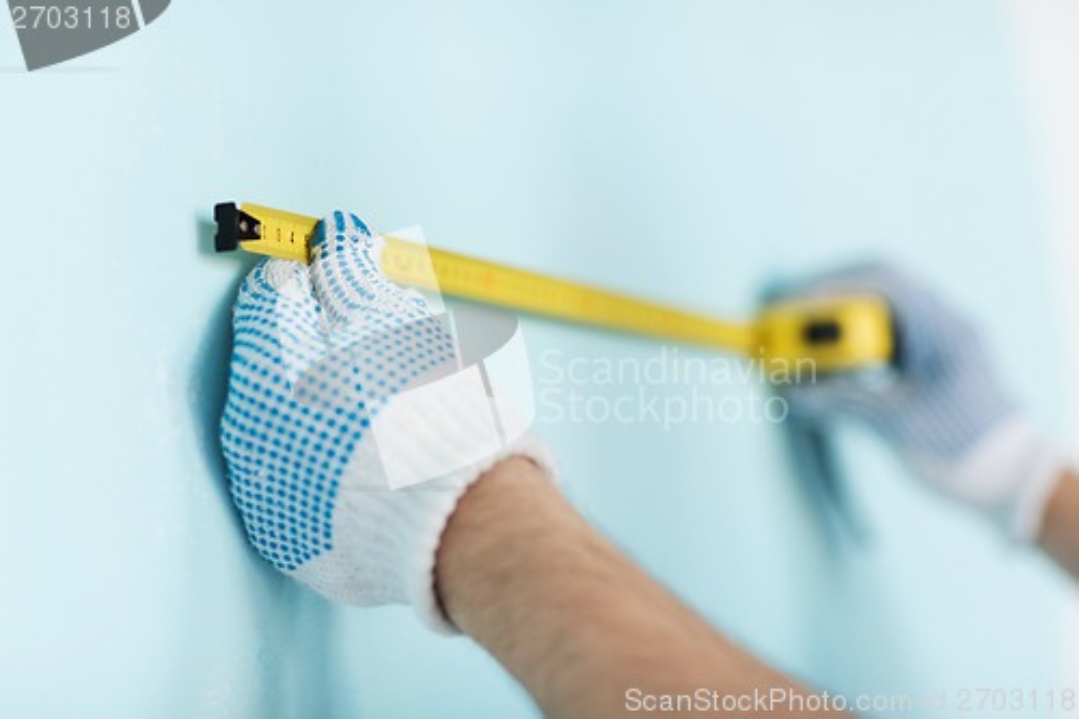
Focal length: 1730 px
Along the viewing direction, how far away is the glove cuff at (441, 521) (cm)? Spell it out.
Seventy-five centimetres
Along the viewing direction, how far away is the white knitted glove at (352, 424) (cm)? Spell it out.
Seventy-five centimetres
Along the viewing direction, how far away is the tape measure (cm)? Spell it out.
Ninety-eight centimetres
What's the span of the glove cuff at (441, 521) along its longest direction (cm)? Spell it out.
Nine centimetres
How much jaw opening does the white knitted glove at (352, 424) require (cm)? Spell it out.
Twelve centimetres
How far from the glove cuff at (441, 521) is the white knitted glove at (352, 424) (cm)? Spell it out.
Six centimetres
